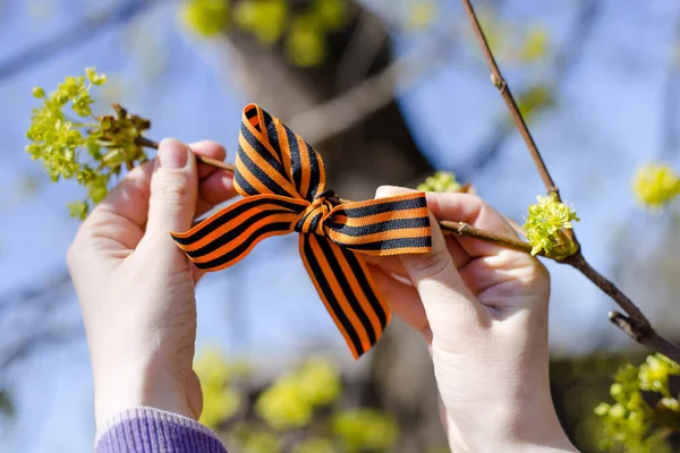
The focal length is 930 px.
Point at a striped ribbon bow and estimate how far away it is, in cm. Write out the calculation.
Position in the image: (317, 222)
Edge pixels: (236, 174), (388, 310)
Apparent size = sqrt((388 - 236)**2 + (310 - 174)**2) = 204 px
Physical size ~ 9.8 cm
Distance = focal length * physical size / apparent size = 930 * 9.8 / 204 = 44.7 cm
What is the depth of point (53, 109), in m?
0.443
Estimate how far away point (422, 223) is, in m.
0.421
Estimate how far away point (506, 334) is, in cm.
42.1
